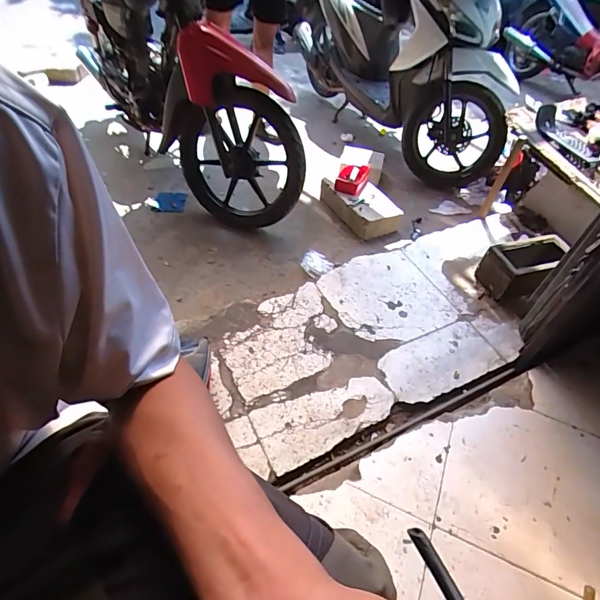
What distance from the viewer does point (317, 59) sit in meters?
2.402

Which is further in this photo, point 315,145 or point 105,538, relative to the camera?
point 315,145

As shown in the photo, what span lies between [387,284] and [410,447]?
585 millimetres

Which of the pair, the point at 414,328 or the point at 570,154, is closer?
the point at 414,328

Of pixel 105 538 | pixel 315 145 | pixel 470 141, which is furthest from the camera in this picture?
pixel 315 145

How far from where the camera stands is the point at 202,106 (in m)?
1.471

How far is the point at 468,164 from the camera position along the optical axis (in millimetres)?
1934

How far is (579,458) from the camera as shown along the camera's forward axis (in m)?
1.011

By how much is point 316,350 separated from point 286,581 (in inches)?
40.78

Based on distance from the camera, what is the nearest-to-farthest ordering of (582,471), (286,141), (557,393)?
(582,471)
(557,393)
(286,141)

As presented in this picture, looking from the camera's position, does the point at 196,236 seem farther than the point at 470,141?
No

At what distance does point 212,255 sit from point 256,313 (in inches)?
17.40

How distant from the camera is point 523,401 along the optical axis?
111.1cm

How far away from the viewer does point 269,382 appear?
1139mm

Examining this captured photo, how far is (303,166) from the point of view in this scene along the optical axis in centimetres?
147.5

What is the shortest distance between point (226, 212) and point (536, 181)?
1368 millimetres

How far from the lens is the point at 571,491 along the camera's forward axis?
3.121 feet

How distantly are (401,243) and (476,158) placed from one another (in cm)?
67.0

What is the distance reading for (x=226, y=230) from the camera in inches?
66.33

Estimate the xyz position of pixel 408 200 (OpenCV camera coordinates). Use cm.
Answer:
(52.0, -47.7, 198.1)

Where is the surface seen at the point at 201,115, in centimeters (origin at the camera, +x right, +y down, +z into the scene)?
(-35.6, -66.7, 148.9)

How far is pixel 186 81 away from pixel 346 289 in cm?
89.8

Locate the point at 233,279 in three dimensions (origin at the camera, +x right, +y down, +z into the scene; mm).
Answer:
(-243, -75, 1501)
